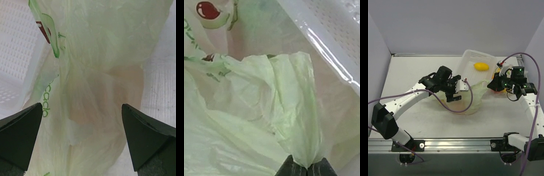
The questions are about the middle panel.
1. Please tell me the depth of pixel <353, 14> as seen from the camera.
14.9 inches.
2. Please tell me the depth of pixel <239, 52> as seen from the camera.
14.5 inches.
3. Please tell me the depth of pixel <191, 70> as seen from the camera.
10.1 inches.
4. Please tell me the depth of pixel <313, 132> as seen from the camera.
5.0 inches.
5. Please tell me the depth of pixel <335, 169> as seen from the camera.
13.7 inches.
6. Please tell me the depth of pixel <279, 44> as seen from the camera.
13.7 inches.
